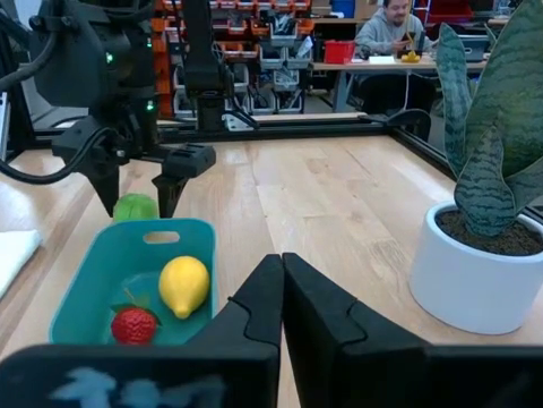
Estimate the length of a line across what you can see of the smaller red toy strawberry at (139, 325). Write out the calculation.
Real span ~ 3.3 cm
Edge pixels: (112, 325), (156, 325)
Span in pixels = 156 - 112 = 44 px
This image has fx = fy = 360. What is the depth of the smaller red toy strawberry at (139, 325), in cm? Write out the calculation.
Distance from the camera = focal length * real span / span in pixels = 360 * 3.3 / 44 = 27.0 cm
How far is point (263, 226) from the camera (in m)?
0.458
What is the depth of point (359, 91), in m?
2.941
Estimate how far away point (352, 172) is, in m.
0.605
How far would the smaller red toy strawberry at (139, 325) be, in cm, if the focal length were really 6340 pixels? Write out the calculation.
Distance from the camera = focal length * real span / span in pixels = 6340 * 3.3 / 44 = 475.5 cm
